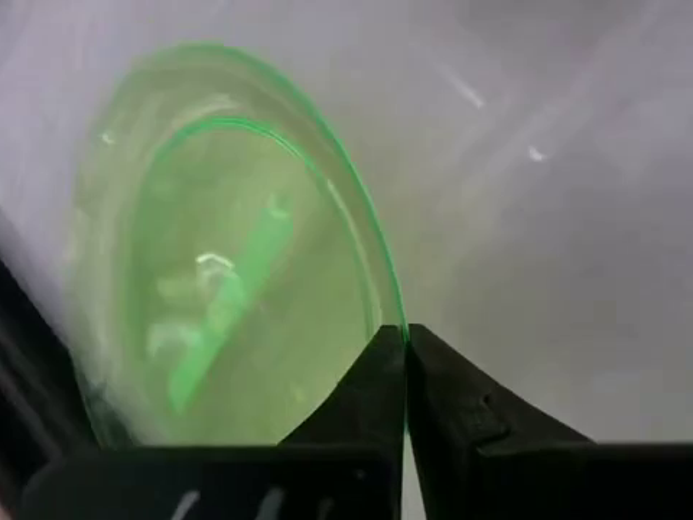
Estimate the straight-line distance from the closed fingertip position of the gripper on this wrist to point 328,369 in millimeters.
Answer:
73

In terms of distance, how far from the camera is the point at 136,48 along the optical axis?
199mm

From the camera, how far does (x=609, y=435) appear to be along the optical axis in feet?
0.466

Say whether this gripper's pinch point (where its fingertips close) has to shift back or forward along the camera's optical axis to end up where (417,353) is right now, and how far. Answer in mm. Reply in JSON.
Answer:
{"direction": "back", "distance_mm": 24}

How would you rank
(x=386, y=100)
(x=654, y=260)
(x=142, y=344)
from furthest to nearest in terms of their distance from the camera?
1. (x=142, y=344)
2. (x=386, y=100)
3. (x=654, y=260)

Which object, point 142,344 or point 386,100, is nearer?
point 386,100

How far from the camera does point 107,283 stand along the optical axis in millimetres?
221

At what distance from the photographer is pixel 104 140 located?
21.2 centimetres

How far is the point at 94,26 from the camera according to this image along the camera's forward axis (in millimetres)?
207

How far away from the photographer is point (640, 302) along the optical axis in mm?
134

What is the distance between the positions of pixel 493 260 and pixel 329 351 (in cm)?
6.8

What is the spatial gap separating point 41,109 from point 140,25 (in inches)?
2.82

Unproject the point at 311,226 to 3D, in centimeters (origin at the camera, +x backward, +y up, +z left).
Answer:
(-17.1, 1.2, 1.3)

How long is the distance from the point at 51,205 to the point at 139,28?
3.83 inches

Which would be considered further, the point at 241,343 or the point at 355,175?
the point at 241,343

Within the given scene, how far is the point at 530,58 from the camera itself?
5.45 inches

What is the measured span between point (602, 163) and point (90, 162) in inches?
8.28

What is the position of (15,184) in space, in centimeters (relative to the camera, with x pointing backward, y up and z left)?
(-24.1, 3.8, 16.7)

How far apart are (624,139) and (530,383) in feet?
0.264

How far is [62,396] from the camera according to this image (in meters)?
0.239

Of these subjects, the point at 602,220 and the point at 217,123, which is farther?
the point at 217,123

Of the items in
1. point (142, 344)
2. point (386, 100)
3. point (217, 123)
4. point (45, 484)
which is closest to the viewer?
point (45, 484)

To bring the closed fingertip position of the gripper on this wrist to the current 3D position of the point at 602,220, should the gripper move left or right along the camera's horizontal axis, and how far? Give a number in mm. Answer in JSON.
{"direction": "right", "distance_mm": 62}

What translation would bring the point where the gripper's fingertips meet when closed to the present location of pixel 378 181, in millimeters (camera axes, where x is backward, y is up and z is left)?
(-54, 47, 3)

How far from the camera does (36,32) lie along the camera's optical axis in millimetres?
222

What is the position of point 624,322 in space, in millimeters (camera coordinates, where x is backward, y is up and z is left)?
(-137, -19, -84)
